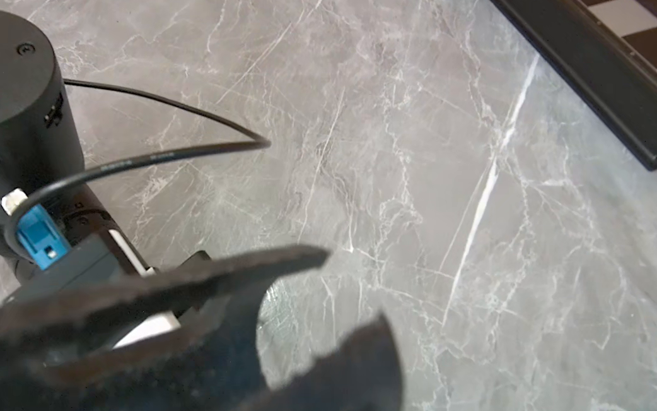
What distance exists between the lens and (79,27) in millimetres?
405

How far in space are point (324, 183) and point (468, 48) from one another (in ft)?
0.617

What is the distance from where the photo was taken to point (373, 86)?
1.263ft

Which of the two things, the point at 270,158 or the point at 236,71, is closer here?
the point at 270,158

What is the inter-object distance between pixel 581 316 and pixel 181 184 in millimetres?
271

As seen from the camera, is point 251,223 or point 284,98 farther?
point 284,98

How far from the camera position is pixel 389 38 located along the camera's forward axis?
0.420m

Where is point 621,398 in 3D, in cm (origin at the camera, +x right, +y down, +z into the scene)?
(15.5, 9.9, 26.2)

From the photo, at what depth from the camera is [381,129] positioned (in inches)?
14.07

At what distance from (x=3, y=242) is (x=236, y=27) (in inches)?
12.05

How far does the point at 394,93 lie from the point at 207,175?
0.556 ft

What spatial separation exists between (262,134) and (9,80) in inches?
8.56

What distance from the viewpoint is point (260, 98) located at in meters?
0.368

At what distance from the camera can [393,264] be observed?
0.292m

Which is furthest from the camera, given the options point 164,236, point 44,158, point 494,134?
point 494,134

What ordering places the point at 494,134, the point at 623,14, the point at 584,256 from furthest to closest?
the point at 623,14 > the point at 494,134 > the point at 584,256

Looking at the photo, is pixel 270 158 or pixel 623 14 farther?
pixel 623 14

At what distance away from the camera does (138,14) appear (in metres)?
0.420

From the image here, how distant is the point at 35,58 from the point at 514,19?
40.8 centimetres

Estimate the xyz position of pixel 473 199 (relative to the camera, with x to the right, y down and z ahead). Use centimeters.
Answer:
(9.6, -0.2, 32.7)

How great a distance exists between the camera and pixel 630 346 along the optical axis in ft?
0.918

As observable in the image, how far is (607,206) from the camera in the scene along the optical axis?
33.5 cm

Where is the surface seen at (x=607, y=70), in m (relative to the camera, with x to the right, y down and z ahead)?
(0.197, -0.089, 0.374)
